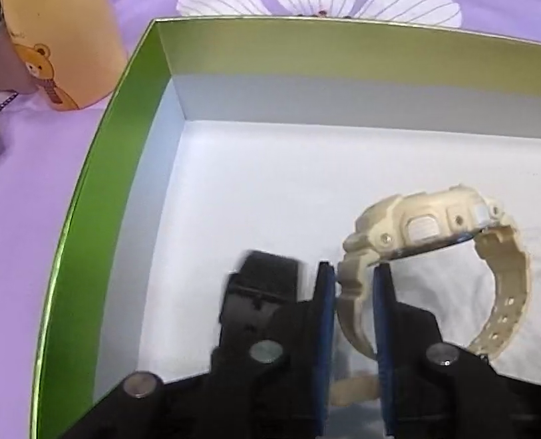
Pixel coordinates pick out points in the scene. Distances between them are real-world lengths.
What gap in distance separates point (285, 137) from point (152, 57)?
0.276ft

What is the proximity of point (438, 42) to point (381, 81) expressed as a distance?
0.035 metres

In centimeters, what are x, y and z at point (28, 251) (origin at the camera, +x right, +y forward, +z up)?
(-13.8, 20.1, -2.2)

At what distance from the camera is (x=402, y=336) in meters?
0.084

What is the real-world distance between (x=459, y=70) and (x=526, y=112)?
0.181 ft

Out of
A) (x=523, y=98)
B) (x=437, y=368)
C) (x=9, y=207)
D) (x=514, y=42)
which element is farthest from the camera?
(x=9, y=207)

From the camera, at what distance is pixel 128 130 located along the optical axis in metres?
0.160

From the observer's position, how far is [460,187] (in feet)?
0.350

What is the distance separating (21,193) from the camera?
219 millimetres

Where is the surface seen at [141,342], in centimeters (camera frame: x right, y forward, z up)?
(-6.1, 17.6, -5.7)

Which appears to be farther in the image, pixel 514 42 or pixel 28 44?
pixel 28 44

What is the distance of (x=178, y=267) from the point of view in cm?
19.1

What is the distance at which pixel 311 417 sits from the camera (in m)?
0.068

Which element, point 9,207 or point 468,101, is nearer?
point 468,101

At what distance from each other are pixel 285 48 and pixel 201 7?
14.9cm

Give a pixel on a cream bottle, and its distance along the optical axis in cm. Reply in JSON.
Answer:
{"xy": [49, 8], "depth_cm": 18.3}

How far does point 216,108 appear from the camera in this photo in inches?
8.55

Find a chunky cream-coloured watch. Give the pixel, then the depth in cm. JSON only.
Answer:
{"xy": [434, 244], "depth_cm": 10.6}

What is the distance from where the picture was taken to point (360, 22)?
15.5 centimetres

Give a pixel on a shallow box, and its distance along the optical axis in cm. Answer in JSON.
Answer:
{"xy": [404, 44], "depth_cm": 16.2}
